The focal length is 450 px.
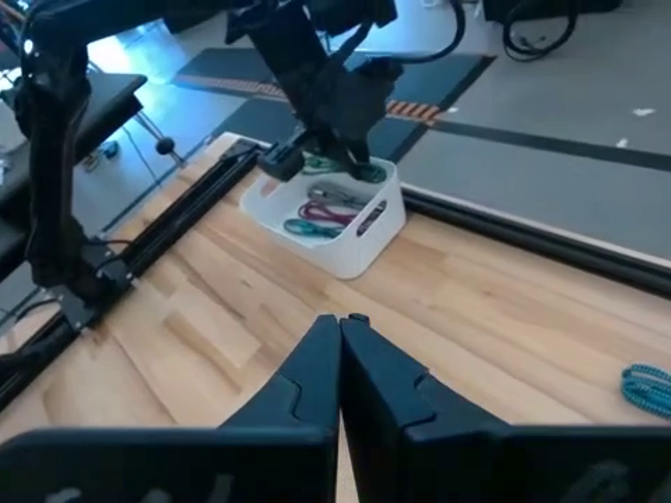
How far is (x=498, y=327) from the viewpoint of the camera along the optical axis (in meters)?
0.463

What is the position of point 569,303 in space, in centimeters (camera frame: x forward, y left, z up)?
(45.2, -22.4, -5.0)

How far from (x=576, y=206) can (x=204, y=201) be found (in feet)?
4.192

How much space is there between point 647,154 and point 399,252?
1.427 meters

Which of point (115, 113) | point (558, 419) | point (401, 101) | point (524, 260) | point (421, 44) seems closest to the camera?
point (558, 419)

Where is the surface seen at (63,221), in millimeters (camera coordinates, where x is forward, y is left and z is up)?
(594, 377, 42)

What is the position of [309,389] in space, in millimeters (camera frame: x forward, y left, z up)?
(67, 4, -21)

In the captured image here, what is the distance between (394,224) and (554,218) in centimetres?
116.7

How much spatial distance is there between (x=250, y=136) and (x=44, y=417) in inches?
89.02

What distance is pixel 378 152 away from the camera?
210.0 cm

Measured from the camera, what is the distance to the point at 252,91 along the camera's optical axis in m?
3.065

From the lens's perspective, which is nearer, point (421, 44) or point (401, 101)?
point (401, 101)

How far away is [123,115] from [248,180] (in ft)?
1.312

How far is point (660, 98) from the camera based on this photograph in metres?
1.722

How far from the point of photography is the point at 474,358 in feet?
1.473

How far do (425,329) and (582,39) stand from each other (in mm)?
2163

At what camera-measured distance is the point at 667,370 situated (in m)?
0.388

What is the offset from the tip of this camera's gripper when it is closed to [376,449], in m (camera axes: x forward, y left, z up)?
(-0.035, -0.005, -0.013)

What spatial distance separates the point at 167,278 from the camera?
70.6cm

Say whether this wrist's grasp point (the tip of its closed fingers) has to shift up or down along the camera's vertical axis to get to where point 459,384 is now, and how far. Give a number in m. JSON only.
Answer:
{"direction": "down", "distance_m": 0.108}

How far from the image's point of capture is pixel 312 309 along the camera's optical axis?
22.06 inches

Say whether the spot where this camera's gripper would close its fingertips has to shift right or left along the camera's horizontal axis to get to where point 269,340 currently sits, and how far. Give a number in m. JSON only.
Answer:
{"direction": "left", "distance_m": 0.084}

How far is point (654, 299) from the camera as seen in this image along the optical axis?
42.8cm

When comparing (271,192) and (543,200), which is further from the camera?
(543,200)

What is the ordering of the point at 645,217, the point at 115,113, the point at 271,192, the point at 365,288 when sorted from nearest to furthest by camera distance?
the point at 365,288 < the point at 271,192 < the point at 115,113 < the point at 645,217

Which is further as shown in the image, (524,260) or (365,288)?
(365,288)

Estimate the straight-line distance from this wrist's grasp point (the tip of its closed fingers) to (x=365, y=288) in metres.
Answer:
0.445
